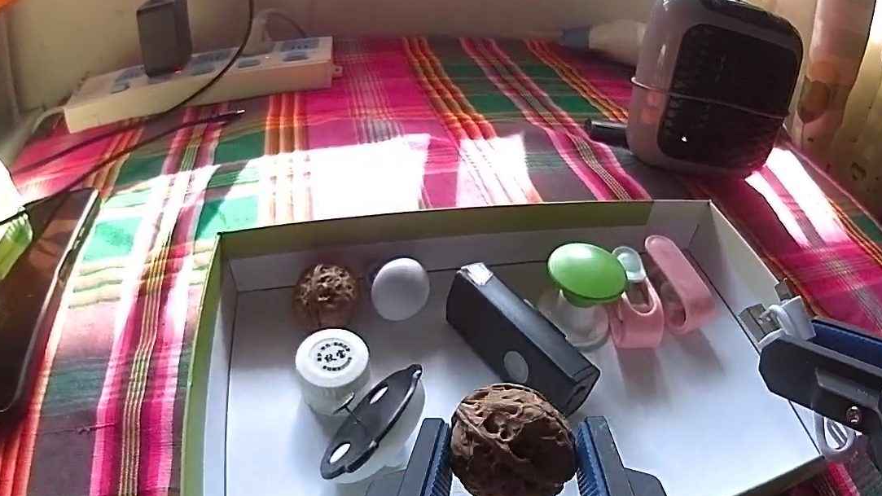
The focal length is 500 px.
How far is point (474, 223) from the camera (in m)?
0.217
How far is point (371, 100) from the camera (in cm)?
35.9
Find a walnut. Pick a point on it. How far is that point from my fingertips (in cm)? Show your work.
Where the fingertips would meet: pixel (512, 435), depth ≈ 13.1 cm
Walnut: pixel (511, 443), depth ≈ 10.7 cm
Forward = object depth - fingertip depth = 10.7 - 13.1 = -2.4 cm
Right of the fingertips ≈ 0.0 cm
Down from the fingertips ≈ -0.4 cm
Total distance = √(forward² + right² + down²) = √((-2.4)² + 0.0² + (-0.4)²) = 2.4 cm
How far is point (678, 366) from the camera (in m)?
0.214
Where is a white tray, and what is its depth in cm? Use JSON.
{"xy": [691, 410], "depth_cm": 19.9}
